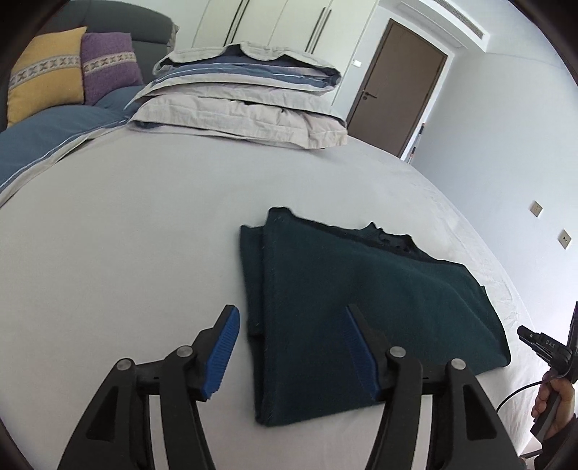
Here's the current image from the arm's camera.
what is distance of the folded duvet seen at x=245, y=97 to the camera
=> Around 54.8 cm.
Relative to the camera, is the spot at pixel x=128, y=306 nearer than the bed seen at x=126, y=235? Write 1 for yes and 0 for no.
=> 1
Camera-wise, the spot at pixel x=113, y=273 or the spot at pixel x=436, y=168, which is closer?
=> The spot at pixel x=113, y=273.
